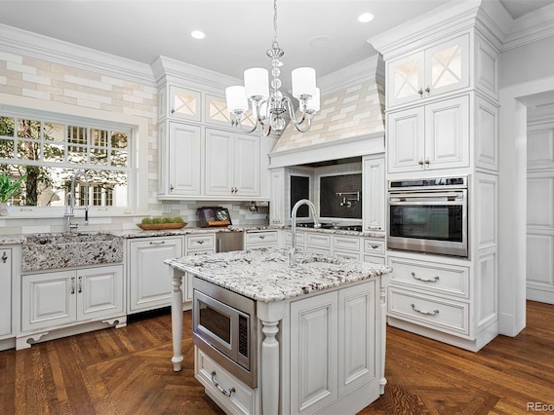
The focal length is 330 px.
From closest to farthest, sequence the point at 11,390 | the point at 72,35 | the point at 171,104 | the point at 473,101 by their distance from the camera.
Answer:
the point at 11,390, the point at 473,101, the point at 72,35, the point at 171,104

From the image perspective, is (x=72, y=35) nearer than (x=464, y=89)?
No

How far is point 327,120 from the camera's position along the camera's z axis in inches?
170

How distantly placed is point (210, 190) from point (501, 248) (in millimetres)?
3334

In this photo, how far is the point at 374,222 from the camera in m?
3.68

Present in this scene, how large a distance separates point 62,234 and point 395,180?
3382mm

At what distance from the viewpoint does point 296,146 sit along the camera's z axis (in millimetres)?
4531

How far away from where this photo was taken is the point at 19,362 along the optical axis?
104 inches

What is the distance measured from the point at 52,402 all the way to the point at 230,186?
3054 mm

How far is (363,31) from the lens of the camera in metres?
3.29

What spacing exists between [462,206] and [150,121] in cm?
367

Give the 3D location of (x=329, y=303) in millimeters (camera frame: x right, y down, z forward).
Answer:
(279, 515, 1793)

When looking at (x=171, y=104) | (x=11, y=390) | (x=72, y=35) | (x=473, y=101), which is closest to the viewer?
(x=11, y=390)

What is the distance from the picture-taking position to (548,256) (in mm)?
4221

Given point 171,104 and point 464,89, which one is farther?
point 171,104

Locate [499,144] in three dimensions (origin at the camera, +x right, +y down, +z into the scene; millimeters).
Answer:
(2117, -597, 3176)

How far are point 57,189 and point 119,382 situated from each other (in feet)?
7.98

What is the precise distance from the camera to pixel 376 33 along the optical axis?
333 cm

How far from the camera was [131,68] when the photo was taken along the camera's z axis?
13.3ft

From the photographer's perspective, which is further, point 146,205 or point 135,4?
point 146,205

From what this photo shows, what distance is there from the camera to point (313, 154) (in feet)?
14.3

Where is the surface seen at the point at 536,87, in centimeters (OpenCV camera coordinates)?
(231, -107, 297)

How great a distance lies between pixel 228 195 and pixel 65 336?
241cm
